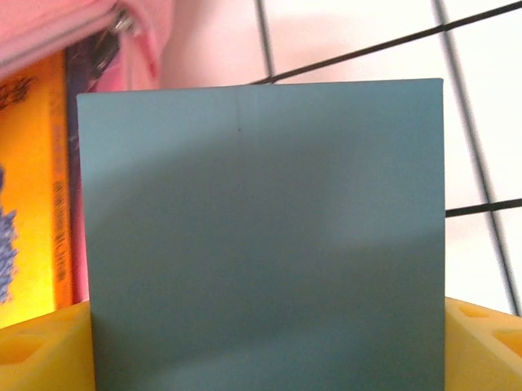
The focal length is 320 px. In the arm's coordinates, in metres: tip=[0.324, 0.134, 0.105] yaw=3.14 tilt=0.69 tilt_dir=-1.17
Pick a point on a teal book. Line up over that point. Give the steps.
Teal book: at (261, 228)
Where the gripper would land: (267, 317)
Offset right in the image: about 0.007 m
Offset up in the image: about 0.024 m
Image right, in the arm's axes = (cos(yaw), sin(yaw)) = (cos(3.14), sin(3.14)) = (-1.000, 0.002)
Image up, in the arm's axes = (-sin(yaw), cos(yaw)) = (-0.002, -1.000)
Move = offset right * image right + offset up * image up = 0.007 * (-1.000, 0.002) + 0.024 * (-0.002, -1.000) = (-0.007, -0.024) m
Target = tip + move = (0.324, 0.134) + (-0.007, -0.024) = (0.317, 0.110) m
Distance to move = sqrt((-0.007)^2 + (-0.024)^2) = 0.025 m
Lined up before moving (within 0.02 m)? 0.025 >= 0.02, so no
